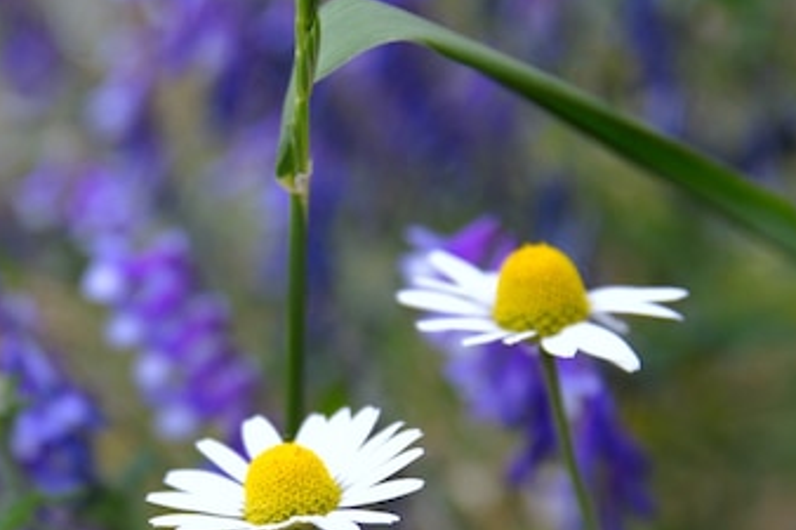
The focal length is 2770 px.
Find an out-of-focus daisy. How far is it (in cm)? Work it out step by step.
Position in the image: (531, 302)
Edges: (401, 290), (679, 319)
Size in the image = sqrt((679 - 401)^2 + (319 - 290)^2) = 280 px
True size ≈ 2.2 cm
Depth = focal length * true size / size in the image = 2770 * 2.2 / 280 = 21.8 cm
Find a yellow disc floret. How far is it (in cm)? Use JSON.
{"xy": [540, 293], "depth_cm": 22.2}
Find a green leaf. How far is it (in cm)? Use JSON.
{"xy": [629, 144], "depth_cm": 24.6}
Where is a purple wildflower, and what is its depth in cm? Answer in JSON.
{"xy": [531, 411], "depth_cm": 29.7}
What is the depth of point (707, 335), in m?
0.380
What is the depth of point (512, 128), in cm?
40.2
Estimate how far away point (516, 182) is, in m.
0.406
